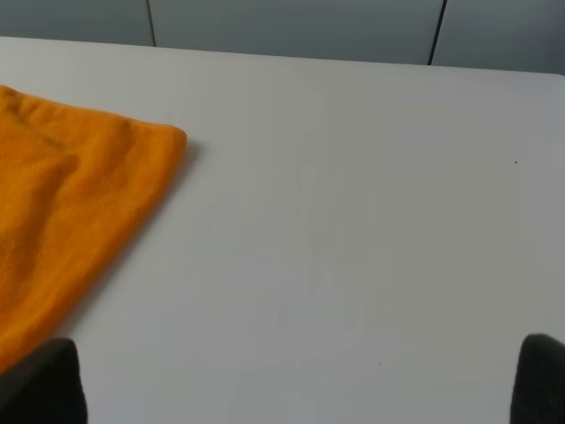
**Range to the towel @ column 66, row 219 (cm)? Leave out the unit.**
44.8

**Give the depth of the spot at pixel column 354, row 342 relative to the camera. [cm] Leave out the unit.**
38.1

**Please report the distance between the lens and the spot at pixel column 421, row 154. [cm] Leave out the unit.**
52.3

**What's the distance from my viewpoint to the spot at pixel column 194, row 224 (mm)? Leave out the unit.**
446

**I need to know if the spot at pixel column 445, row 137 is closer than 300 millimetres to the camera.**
nope

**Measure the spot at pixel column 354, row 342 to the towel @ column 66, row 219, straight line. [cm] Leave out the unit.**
24.5

